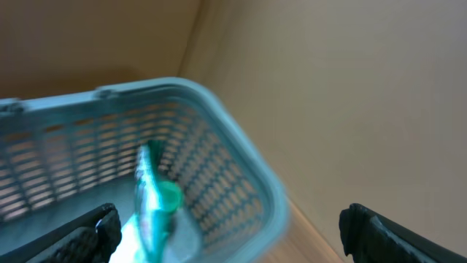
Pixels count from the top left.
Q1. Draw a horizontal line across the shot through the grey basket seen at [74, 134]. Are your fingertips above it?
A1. no

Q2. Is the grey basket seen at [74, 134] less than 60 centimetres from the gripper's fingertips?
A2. yes

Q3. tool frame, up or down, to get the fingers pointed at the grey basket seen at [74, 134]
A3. down

